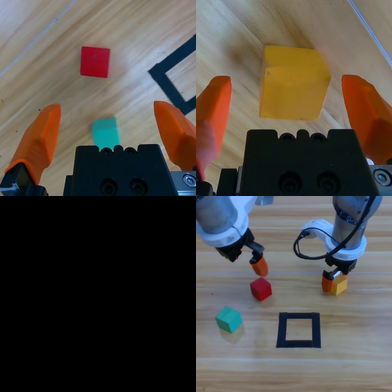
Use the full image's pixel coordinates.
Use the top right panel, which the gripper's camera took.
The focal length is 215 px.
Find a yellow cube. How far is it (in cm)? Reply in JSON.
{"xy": [292, 83], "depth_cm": 12.8}
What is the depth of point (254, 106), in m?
0.18
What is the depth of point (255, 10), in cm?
14.6
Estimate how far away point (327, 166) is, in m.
0.07
